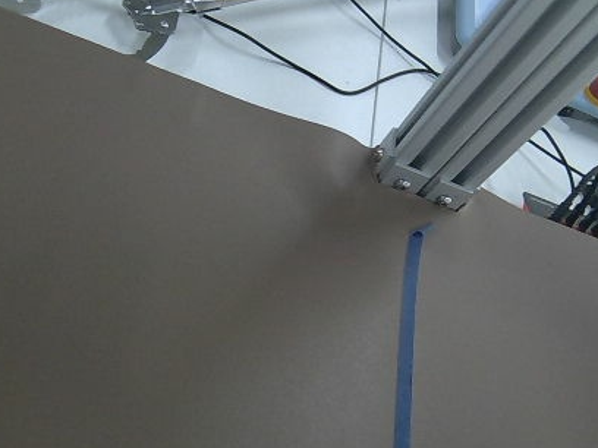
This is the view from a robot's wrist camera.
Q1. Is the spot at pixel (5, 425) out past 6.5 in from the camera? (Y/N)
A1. Y

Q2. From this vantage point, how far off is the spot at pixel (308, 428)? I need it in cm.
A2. approx. 34.7 cm

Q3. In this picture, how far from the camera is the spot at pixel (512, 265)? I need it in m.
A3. approx. 0.467 m

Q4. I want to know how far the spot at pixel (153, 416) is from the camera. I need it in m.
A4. approx. 0.321 m

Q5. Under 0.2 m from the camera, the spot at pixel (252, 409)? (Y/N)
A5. N

